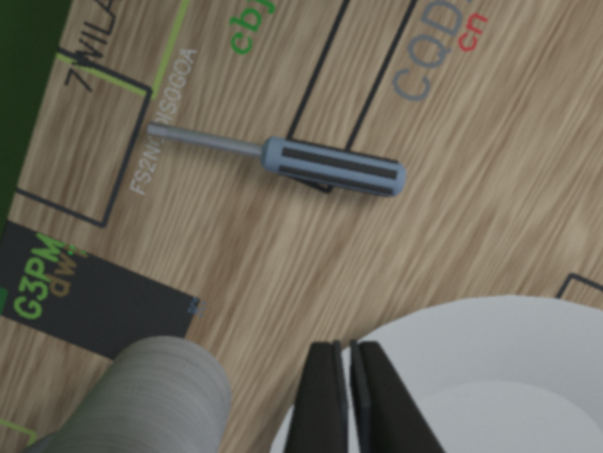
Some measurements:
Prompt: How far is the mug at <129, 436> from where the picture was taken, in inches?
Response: 8.9 inches.

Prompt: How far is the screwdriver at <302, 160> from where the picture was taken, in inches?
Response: 10.5 inches.

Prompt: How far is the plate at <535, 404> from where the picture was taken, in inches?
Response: 12.2 inches.

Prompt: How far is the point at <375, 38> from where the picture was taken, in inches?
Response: 10.6 inches.

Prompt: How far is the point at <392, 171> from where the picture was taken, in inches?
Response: 10.5 inches.

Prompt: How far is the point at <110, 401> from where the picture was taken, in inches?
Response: 9.8 inches.

